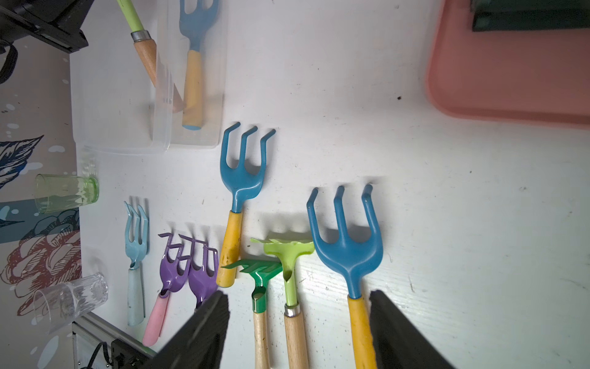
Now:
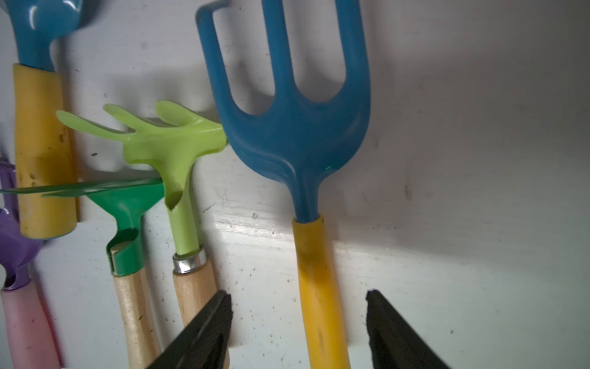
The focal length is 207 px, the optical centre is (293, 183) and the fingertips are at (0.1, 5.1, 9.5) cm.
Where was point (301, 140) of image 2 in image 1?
[350, 259]
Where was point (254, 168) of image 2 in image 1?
[329, 266]
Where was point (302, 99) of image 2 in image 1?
[351, 239]
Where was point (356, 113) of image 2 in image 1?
[377, 249]
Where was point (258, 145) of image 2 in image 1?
[331, 257]
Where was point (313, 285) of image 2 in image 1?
[359, 336]
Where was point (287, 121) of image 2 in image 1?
[343, 249]
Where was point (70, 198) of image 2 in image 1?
[236, 267]
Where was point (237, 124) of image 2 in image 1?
[321, 246]
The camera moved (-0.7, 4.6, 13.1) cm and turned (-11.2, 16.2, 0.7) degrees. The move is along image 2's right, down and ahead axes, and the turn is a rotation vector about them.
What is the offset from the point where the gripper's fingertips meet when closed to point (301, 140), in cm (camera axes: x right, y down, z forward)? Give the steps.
Match in image 1: (350, 259)
Lens distortion: small, but non-square pixels can throw off triangulation
Depth ≈ 9.8 cm
Right of the camera ≈ 0.3 cm
Down from the camera ≈ -1.9 cm
Offset = (right, down, depth) − fingertips = (0.3, -1.9, 9.8) − (0.1, 5.1, 9.5) = (0.2, -7.0, 0.3) cm
Between the fingers? no
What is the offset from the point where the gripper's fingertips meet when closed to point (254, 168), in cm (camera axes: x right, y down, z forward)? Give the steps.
Match in image 1: (329, 266)
Lens distortion: small, but non-square pixels can throw off triangulation
Depth ≈ 10.8 cm
Right of the camera = (x − centre x) × depth / focal length = (254 − 293) × 10.8 / 207 = -2.0 cm
Down from the camera = (y − centre y) × depth / focal length = (168 − 183) × 10.8 / 207 = -0.8 cm
Offset = (right, down, depth) − fingertips = (-2.0, -0.8, 10.8) − (0.1, 5.1, 9.5) = (-2.1, -5.9, 1.3) cm
Between the fingers? no
